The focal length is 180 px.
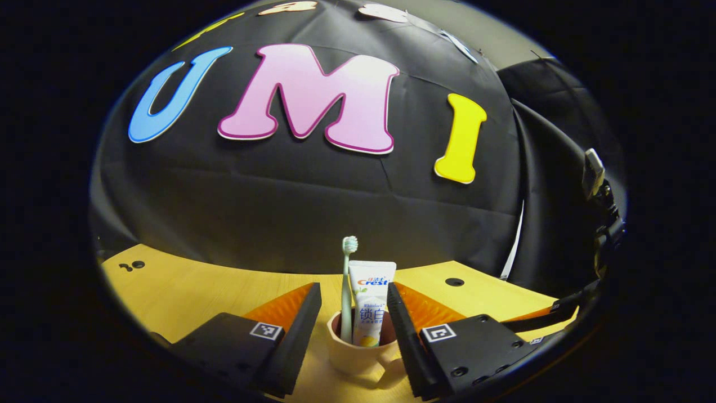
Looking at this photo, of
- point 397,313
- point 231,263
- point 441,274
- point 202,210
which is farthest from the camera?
point 441,274

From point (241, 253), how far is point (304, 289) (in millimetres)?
317

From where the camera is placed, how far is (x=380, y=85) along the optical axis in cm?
34.8

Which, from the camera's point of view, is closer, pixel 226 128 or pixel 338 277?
pixel 226 128

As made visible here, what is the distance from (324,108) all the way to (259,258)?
0.40 metres

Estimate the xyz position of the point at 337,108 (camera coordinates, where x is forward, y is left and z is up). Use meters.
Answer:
(0.336, 0.043, 0.223)

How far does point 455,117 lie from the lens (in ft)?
1.42

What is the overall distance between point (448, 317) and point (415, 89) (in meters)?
0.53

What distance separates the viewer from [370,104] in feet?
1.16

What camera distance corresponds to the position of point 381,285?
15.0 cm

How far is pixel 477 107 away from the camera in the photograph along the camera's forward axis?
1.489 ft

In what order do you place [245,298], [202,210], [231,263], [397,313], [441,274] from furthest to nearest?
[441,274] → [231,263] → [202,210] → [245,298] → [397,313]

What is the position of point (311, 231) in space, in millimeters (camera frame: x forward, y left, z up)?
(382, 102, -73)

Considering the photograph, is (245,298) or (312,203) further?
(312,203)

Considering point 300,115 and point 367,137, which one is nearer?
point 300,115

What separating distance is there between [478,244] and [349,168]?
58.6cm

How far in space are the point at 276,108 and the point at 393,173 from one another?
30.4cm

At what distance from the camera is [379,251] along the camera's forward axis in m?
0.44

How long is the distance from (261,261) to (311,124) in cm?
36.2

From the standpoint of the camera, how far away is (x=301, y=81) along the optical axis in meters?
0.29

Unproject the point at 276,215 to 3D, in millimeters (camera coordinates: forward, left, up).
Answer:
(349, 171, -33)

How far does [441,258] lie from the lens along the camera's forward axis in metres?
0.52

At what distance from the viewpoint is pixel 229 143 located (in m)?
0.27
